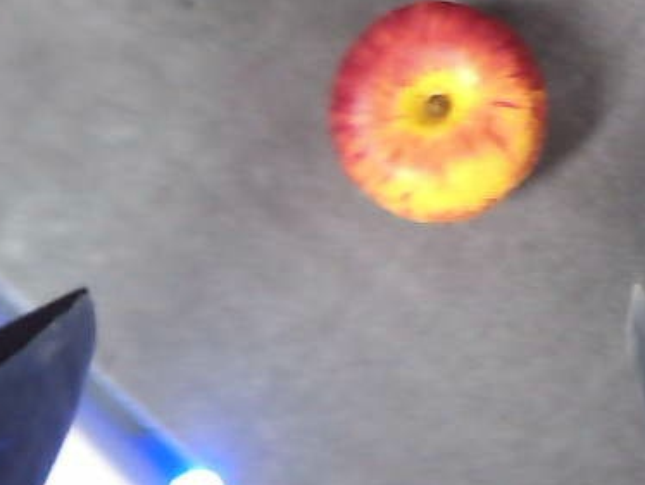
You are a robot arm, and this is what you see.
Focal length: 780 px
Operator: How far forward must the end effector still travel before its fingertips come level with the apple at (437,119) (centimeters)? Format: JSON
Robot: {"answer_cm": 11.3}
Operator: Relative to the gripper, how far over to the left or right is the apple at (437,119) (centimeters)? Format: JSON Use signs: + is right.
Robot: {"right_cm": 2.0}
